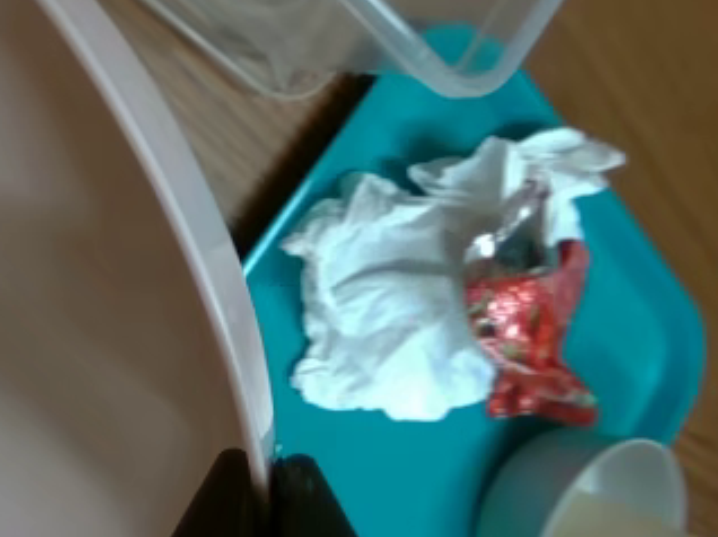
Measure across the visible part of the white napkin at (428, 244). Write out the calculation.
True size: about 12.8 cm
Edge pixels: (332, 409), (491, 139)
Size in the image = sqrt((491 - 332)^2 + (409 - 139)^2) = 313 px
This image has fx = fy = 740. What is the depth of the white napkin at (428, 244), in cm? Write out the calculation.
Distance from the camera = focal length * true size / size in the image = 740 * 12.8 / 313 = 30.3 cm
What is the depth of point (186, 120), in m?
0.27
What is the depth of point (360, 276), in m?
0.30
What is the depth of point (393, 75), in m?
0.31
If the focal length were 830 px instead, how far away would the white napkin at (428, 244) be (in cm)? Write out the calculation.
Distance from the camera = focal length * true size / size in the image = 830 * 12.8 / 313 = 33.9 cm
